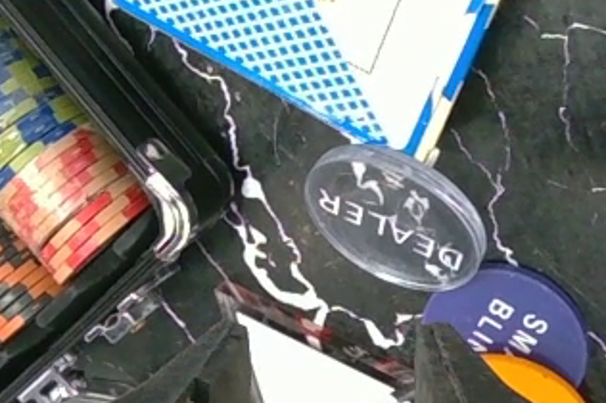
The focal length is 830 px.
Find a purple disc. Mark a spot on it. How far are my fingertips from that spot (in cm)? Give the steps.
Where the fingertips would meet: at (325, 339), depth: about 14.9 cm
Purple disc: at (512, 313), depth: about 22.6 cm
Ahead = object depth - fingertip depth = 22.6 - 14.9 = 7.7 cm
Right of the fingertips: about 4.7 cm
Down from the fingertips: about 0.2 cm
Straight-line distance = sqrt(ahead^2 + right^2 + down^2) = sqrt(7.7^2 + 4.7^2 + 0.2^2) = 9.0 cm
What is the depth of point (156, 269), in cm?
22.9
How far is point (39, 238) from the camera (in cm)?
22.1
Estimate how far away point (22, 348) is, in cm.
25.4
